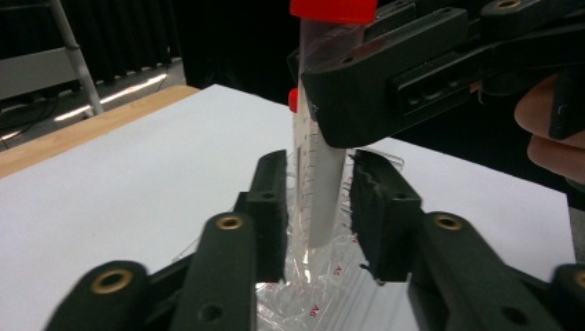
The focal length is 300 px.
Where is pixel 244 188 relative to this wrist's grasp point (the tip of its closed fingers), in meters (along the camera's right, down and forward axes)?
(-0.058, 0.015, 0.191)

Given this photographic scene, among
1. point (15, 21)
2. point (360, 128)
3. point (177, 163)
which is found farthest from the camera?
point (15, 21)

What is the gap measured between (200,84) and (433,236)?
1521mm

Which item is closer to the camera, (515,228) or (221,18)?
(515,228)

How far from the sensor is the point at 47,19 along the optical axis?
1.59 meters

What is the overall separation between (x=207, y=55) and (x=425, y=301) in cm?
143.6

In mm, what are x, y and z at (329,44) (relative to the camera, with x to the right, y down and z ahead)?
(11, -36, 89)

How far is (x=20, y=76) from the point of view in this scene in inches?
52.87

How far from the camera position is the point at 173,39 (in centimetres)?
227.7

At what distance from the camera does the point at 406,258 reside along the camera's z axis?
79 millimetres

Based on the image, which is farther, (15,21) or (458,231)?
(15,21)

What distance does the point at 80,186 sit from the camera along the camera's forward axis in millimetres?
300

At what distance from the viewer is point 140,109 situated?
18.89 inches

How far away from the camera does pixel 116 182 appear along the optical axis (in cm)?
30.7

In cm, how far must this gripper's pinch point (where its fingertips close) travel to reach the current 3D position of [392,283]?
15.1

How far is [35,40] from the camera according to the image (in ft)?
5.17

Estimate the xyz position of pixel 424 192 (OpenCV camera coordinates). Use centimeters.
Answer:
(13.5, 2.7, 30.7)

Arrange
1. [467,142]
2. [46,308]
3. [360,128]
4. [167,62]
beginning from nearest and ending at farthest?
[360,128] < [46,308] < [467,142] < [167,62]

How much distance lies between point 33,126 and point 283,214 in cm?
200.9

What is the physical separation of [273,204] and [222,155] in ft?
0.94

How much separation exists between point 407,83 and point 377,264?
0.05 metres

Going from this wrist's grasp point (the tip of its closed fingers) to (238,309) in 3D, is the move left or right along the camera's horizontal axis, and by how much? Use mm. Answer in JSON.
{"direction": "left", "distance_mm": 18}

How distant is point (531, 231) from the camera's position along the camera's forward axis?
270 mm

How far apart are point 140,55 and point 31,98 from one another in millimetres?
702

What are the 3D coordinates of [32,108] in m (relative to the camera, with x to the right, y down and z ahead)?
(-1.483, -0.330, 1.694)

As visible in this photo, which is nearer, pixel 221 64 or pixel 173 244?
pixel 173 244

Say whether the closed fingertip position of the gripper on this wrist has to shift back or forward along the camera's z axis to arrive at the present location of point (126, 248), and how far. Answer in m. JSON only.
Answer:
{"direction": "forward", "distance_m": 0.128}
